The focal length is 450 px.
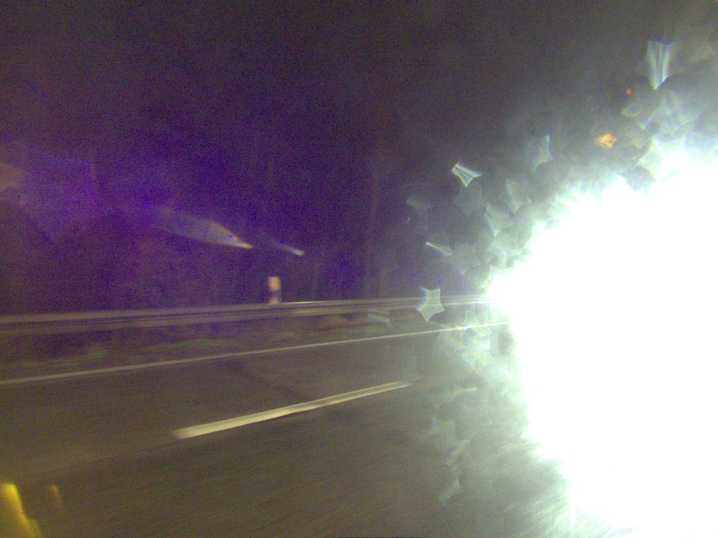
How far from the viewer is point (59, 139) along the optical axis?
11.5 m

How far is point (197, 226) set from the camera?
55.0 ft

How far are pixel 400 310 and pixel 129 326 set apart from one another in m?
7.82

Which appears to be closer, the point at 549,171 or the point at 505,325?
the point at 505,325

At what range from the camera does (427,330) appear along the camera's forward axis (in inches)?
426

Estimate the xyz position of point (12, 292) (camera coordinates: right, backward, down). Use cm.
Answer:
(-779, -1045, 52)

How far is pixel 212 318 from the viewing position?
8221 mm

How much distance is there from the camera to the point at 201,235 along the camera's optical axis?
16.5m

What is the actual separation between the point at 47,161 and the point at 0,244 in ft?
10.8

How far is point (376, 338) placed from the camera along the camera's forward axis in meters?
9.88

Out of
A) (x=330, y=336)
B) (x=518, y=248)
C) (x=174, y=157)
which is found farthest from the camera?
(x=518, y=248)

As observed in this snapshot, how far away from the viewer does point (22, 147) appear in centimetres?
1049

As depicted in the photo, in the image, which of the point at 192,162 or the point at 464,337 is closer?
the point at 464,337

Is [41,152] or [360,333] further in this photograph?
[41,152]

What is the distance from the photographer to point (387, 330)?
1025 centimetres

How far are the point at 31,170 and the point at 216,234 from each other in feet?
22.7

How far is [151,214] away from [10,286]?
695 centimetres

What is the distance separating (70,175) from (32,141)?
1.18 meters

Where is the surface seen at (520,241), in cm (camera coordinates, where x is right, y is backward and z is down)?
(910, -2451, -145)

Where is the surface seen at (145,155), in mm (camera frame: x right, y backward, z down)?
(-9683, -20720, -4961)

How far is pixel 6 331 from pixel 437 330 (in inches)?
327

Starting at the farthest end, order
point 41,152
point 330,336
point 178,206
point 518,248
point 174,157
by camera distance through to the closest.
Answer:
point 518,248 > point 174,157 > point 178,206 > point 41,152 > point 330,336

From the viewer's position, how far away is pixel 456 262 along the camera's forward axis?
19.7 metres
